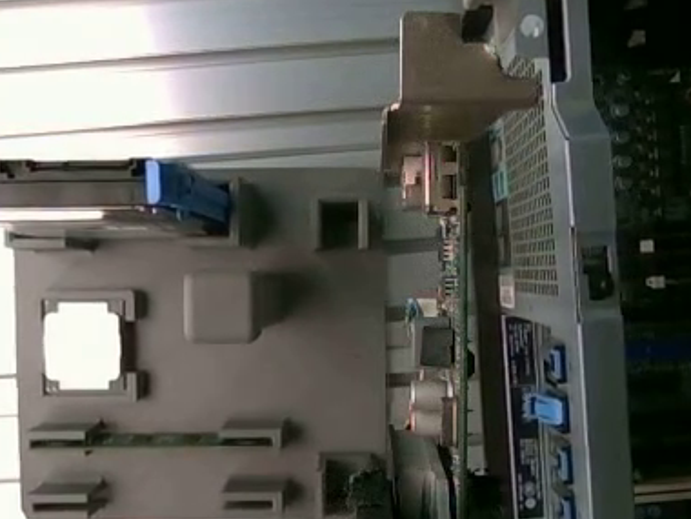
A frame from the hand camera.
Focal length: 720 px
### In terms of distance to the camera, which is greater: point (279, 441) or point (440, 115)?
point (279, 441)

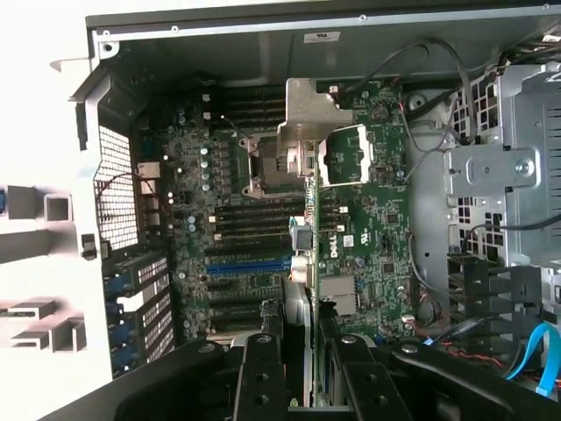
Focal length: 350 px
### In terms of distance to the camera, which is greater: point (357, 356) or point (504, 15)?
point (504, 15)

